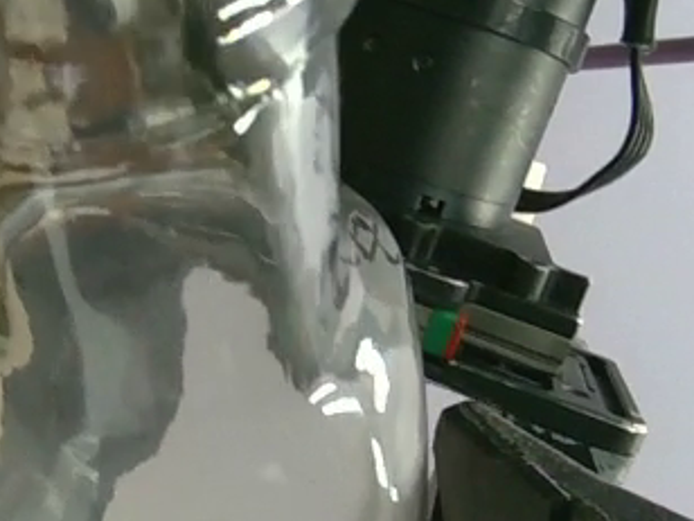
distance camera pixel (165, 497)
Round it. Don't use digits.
nine centimetres
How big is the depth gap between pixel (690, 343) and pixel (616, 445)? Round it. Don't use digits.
fifty centimetres
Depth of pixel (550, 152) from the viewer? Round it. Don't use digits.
seventy-one centimetres
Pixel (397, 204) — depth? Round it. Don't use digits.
eighteen centimetres
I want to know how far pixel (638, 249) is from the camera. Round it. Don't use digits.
sixty-seven centimetres
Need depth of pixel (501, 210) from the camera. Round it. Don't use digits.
nineteen centimetres
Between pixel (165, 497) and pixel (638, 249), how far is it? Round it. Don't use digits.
sixty-two centimetres
